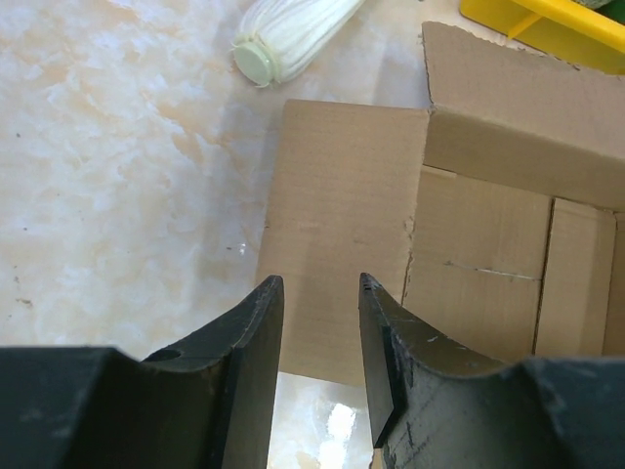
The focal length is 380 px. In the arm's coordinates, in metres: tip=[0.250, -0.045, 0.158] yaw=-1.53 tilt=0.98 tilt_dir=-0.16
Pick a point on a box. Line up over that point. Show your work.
Box: at (480, 200)
Spot straight below the gripper: (291, 279)
Error right in the image ≈ 0.182 m
Error up in the image ≈ 0.062 m
Image right, in the arm's axes = (cos(yaw), sin(yaw)) = (cos(-1.53), sin(-1.53)) = (0.041, -0.999)
Image up, in the arm's axes = (-sin(yaw), cos(yaw)) = (0.999, 0.041)
Move = error right * image right + error up * image up = 0.182 * (0.041, -0.999) + 0.062 * (0.999, 0.041) = (0.069, -0.179) m
Target = tip + move = (0.250, -0.045) + (0.069, -0.179) = (0.319, -0.224) m
Distance to move = sqrt(0.069^2 + (-0.179)^2) = 0.192 m
Lined up before the move (within 0.02 m)? 0.192 >= 0.02, so no
